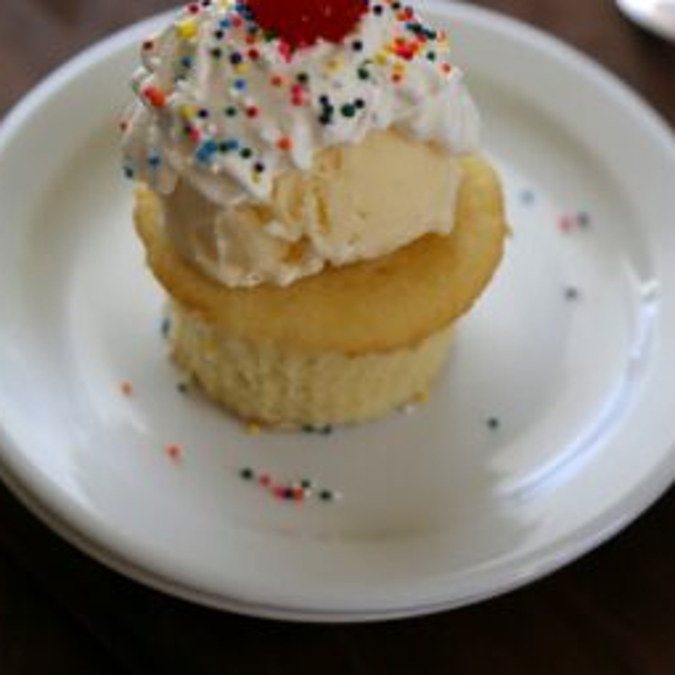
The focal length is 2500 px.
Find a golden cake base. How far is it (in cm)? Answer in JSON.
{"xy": [332, 318], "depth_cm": 47.3}
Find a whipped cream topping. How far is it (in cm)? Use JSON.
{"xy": [284, 91], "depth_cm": 45.4}
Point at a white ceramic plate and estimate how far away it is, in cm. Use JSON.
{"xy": [401, 483], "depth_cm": 48.6}
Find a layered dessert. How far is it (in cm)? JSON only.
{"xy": [311, 202], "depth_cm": 46.2}
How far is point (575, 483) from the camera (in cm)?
47.7
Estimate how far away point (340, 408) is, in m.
0.49
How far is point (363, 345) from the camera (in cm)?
47.3
